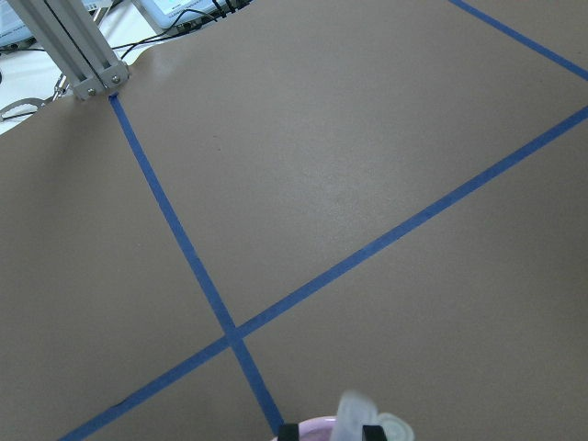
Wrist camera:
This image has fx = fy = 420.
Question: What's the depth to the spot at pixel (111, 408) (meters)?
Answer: The spot at pixel (111, 408) sits about 0.315 m away.

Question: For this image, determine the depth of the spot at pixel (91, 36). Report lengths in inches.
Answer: 19.0 in from the camera.

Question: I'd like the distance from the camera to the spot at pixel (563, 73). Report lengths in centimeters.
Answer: Approximately 40.0 cm.

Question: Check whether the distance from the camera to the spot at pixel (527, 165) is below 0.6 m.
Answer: Yes

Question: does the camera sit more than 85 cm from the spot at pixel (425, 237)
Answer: No

